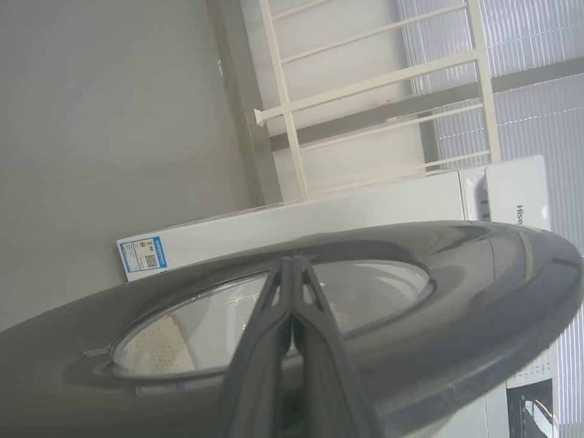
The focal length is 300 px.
Depth to pixel (341, 135), please.
Options: 74 inches | 25 inches | 15 inches | 43 inches
-> 43 inches
Depth to pixel (442, 82), please.
Options: 21 inches | 38 inches | 6 inches | 12 inches
-> 38 inches
Depth to pixel (527, 217), please.
Options: 16 inches | 80 inches | 47 inches | 27 inches
-> 16 inches
Depth to pixel (519, 146), please.
Options: 40 inches | 19 inches | 9 inches | 82 inches
-> 40 inches
Depth to pixel (494, 212), please.
Options: 26 inches | 16 inches
-> 16 inches
